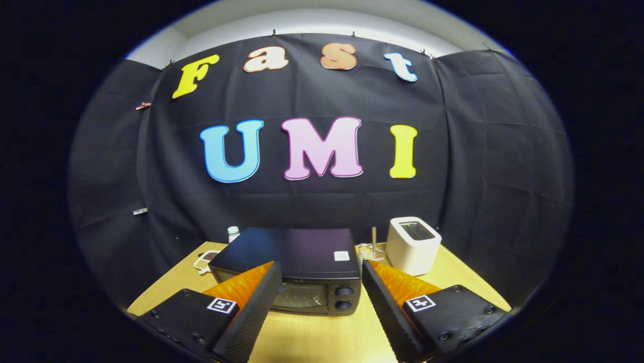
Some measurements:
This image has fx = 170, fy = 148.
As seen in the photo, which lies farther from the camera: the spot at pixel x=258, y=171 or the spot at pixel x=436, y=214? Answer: The spot at pixel x=436, y=214
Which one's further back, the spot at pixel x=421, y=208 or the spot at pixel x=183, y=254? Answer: The spot at pixel x=421, y=208
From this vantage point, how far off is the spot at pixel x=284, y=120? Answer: Approximately 31.7 inches
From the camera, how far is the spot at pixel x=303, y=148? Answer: Approximately 32.5 inches
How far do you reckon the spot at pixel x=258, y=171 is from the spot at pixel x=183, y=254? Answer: Approximately 26.1 inches
